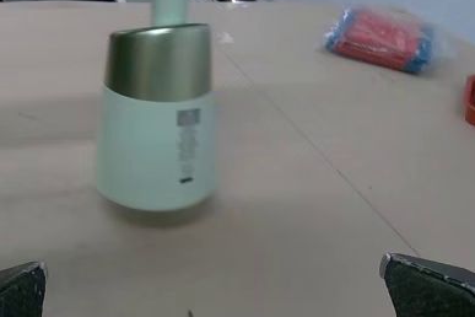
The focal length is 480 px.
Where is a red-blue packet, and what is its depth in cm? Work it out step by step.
Pixel: (386, 35)
Opposite edges: (335, 25), (433, 51)
Span in pixels = √((433 - 335)² + (51 - 25)²) = 101 px
True span ≈ 12.1 cm
Distance = focal length · true span / span in pixels = 480 · 12.1 / 101 = 57.5 cm
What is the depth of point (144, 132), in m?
0.278
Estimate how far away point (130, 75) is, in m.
0.267
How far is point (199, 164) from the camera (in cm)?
29.7
